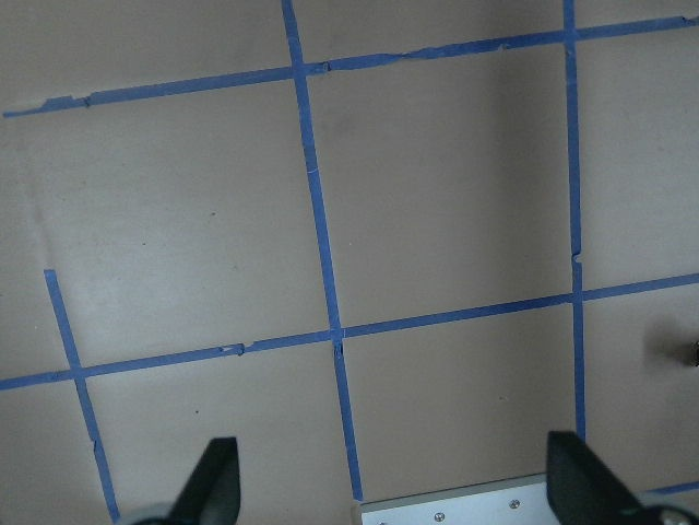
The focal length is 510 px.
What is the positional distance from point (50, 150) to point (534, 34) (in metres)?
0.427

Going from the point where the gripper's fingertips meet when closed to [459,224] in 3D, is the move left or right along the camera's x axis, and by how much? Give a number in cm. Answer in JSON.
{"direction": "right", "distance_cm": 8.8}

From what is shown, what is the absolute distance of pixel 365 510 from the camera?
52.8 centimetres

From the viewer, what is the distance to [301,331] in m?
0.485

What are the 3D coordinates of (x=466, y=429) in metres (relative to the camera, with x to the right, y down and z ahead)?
(0.118, 0.171, 0.521)

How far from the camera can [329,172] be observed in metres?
0.453

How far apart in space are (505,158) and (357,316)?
0.655 ft

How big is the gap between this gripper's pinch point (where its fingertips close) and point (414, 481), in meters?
0.411

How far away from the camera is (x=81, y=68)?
0.420m

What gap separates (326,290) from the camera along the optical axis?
1.566 feet

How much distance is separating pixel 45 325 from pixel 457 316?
385 millimetres

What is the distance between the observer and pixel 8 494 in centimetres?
50.2

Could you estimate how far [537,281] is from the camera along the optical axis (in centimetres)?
49.0

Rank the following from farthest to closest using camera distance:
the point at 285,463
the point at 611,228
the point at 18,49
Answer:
the point at 285,463 → the point at 611,228 → the point at 18,49

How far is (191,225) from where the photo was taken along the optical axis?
0.455 meters

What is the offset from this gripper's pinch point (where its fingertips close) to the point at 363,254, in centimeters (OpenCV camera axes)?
(-0.1, -6.5, 31.2)

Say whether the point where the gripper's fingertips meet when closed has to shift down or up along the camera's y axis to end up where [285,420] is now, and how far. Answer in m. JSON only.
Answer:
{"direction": "down", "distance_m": 0.099}

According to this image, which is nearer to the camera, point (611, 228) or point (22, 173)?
point (22, 173)

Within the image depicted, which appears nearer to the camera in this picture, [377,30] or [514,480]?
[377,30]

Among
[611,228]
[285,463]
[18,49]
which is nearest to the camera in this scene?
[18,49]

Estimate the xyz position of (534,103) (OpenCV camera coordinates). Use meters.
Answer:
(0.163, -0.142, 0.452)

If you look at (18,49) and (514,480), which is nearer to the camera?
(18,49)

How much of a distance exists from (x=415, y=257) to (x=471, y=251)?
0.053m

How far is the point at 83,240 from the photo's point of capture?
451 mm

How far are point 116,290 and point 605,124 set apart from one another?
0.470 metres

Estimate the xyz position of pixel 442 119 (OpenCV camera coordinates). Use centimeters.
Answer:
(8.1, -12.6, 44.9)

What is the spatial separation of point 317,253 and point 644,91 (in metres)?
0.330
